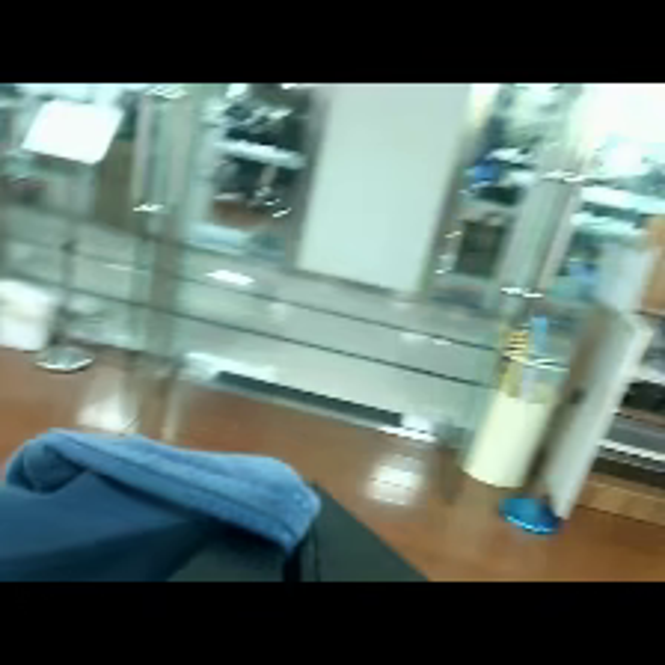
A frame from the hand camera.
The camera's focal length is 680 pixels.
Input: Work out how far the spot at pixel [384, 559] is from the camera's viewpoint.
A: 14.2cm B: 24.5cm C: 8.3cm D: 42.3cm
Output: A
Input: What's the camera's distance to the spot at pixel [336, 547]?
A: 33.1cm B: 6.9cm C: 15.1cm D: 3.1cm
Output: C
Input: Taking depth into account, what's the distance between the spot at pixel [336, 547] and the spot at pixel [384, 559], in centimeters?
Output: 1.3cm
